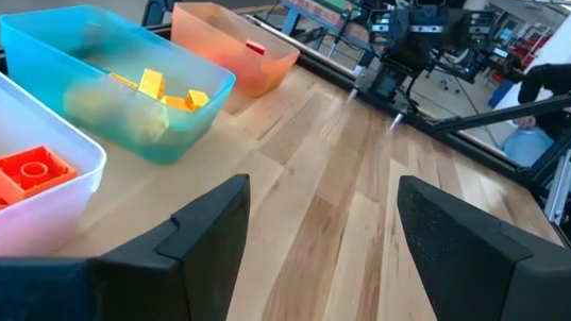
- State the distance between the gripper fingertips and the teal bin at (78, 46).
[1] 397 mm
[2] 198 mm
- [1]
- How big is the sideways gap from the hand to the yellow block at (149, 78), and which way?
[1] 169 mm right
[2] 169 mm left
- [2]
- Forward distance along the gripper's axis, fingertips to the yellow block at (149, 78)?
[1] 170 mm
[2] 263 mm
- [2]
